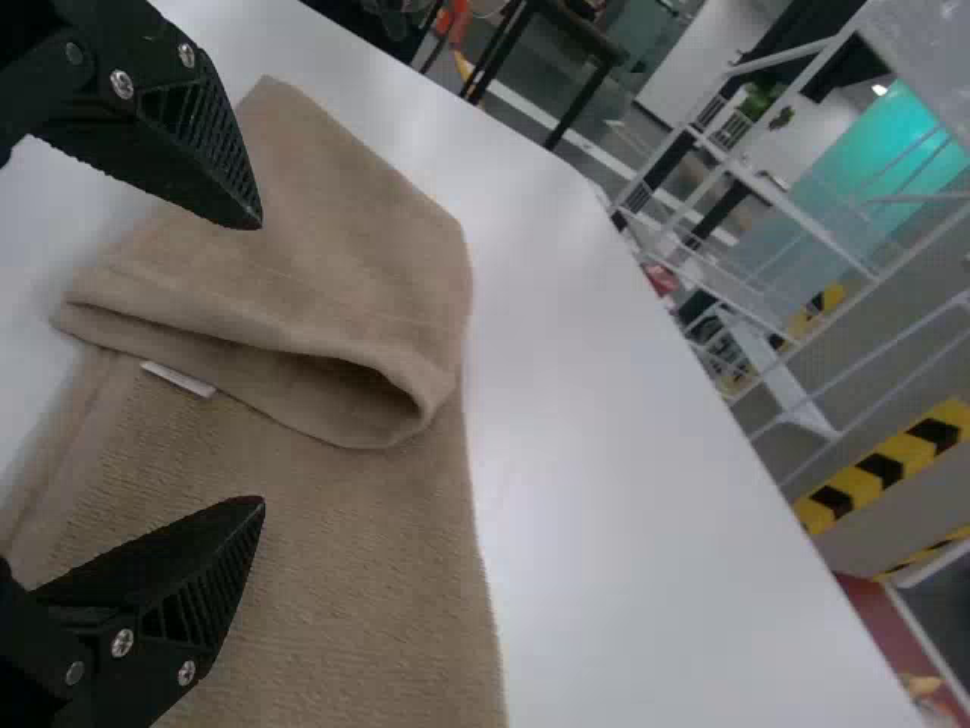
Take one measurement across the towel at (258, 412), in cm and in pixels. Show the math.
True size ≈ 18.3 cm
Endpoints: (52, 429), (459, 397)
Size in pixels = √((459 - 52)² + (429 - 397)²) = 408 px
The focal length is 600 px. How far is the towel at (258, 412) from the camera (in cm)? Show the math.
Distance = focal length × true size / size in pixels = 600 × 18.3 / 408 = 26.9 cm
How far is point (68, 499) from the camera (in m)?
0.182
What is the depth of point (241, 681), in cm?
17.1
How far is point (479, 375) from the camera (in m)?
0.382
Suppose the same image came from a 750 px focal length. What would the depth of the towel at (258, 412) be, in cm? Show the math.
Distance = focal length × true size / size in pixels = 750 × 18.3 / 408 = 33.6 cm
